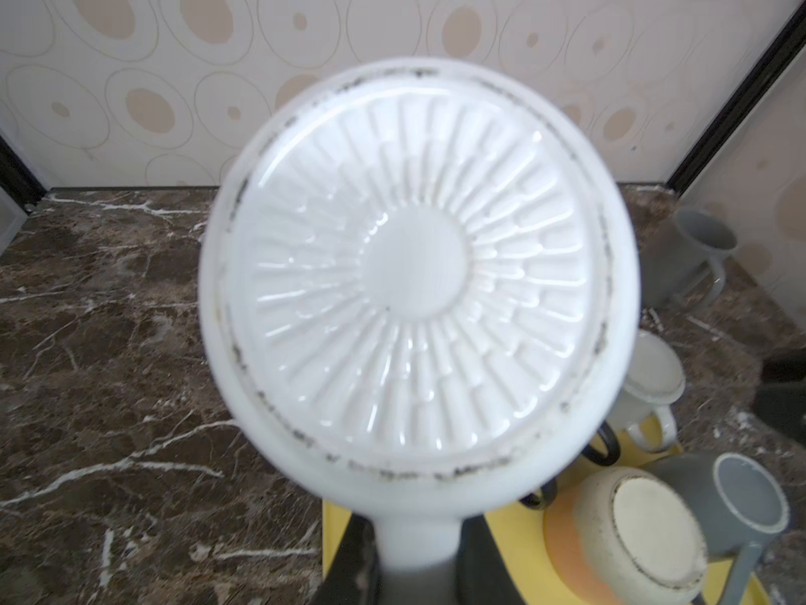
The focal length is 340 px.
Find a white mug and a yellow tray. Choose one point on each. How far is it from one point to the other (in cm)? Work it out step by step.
White mug: at (655, 383), depth ≈ 33.0 cm
Yellow tray: at (514, 522), depth ≈ 32.0 cm
Gap in the image plane ≈ 18.5 cm
Depth gap = 33.0 − 32.0 = 1.0 cm
Distance = √(gap in the image plane² + depth gap²) = √(18.5² + 1.0²) = 18.5 cm
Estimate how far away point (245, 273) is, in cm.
6.5
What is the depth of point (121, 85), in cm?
46.1
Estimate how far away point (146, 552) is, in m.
0.280
